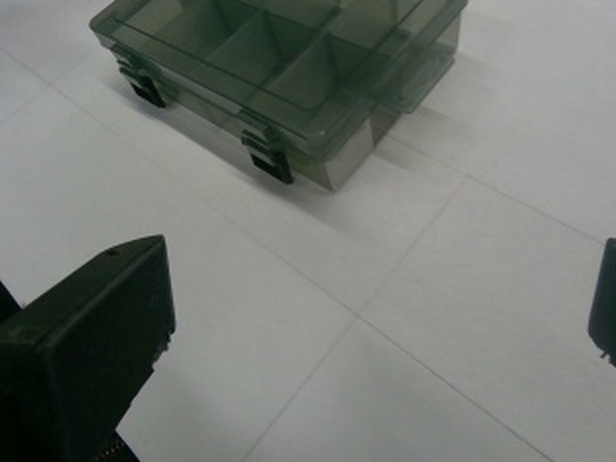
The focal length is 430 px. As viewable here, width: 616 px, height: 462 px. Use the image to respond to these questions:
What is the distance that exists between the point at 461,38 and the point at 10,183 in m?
0.310

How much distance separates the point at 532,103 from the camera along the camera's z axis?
227 millimetres

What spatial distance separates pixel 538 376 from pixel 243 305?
0.137m

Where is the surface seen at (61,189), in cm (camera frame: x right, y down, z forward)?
(-15.7, -2.7, 28.5)

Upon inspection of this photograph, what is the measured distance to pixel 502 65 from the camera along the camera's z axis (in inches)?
9.59

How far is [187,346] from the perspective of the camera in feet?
0.702

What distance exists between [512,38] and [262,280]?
0.684ft

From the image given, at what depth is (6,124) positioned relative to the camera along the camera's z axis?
0.330 m

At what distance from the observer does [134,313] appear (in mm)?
77

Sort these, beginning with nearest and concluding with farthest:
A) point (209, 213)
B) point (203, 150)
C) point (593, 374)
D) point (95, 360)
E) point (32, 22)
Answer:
point (95, 360)
point (593, 374)
point (209, 213)
point (203, 150)
point (32, 22)

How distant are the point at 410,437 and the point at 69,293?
147 mm

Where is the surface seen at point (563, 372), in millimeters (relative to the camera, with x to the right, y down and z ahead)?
(104, 58, 166)

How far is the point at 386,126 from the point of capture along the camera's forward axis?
234mm

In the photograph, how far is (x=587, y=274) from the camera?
0.180 m

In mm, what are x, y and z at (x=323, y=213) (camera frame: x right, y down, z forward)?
(9, -10, 228)

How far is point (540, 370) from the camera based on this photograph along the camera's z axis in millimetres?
168

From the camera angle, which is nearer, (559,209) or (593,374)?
(593,374)

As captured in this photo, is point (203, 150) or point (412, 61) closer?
point (412, 61)

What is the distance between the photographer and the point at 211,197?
0.828ft

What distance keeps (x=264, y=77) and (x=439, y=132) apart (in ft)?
0.391

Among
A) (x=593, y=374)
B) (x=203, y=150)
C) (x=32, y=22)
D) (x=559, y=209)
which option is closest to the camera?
(x=593, y=374)

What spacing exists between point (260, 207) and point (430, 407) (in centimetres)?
13.3

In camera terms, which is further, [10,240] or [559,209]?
[10,240]
